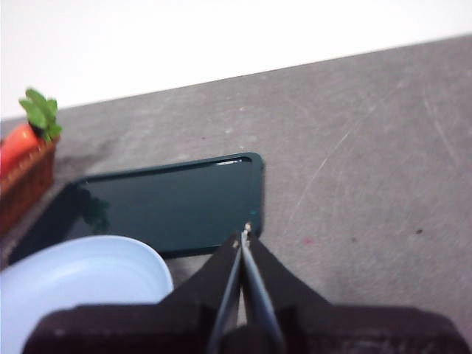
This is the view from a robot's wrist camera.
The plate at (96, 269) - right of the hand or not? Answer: no
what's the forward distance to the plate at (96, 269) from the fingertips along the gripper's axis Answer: It's 6.0 inches.
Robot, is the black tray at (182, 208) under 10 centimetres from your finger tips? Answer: no
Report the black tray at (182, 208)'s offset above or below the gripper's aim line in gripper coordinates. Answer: Move the gripper 3.6 inches down.
